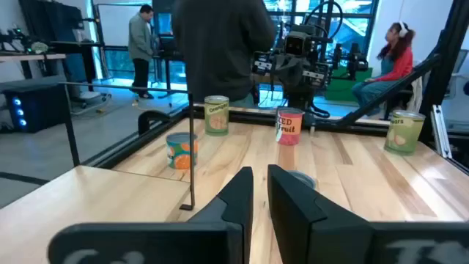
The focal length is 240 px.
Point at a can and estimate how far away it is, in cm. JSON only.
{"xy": [217, 102], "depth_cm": 62.9}
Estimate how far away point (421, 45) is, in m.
3.51
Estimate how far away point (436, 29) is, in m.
3.37
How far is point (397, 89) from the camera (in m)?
0.65
